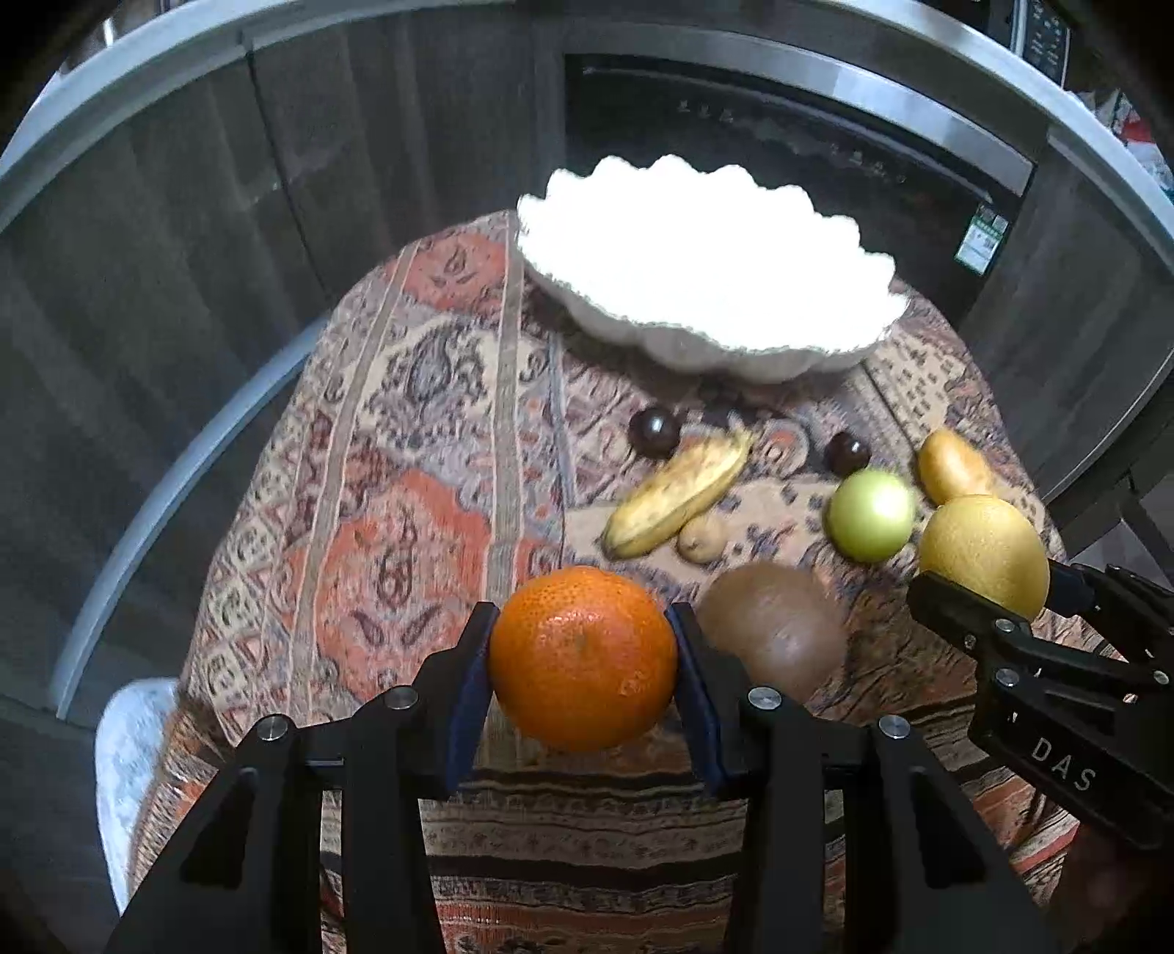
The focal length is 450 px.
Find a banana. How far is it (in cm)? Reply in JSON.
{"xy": [703, 472], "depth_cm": 21.1}
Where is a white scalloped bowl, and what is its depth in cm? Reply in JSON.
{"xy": [706, 269], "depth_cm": 28.5}
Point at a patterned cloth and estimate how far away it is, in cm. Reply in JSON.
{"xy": [446, 455], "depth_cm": 24.3}
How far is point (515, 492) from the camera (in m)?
0.23
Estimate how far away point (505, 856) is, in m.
0.14
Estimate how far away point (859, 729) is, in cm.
6.6
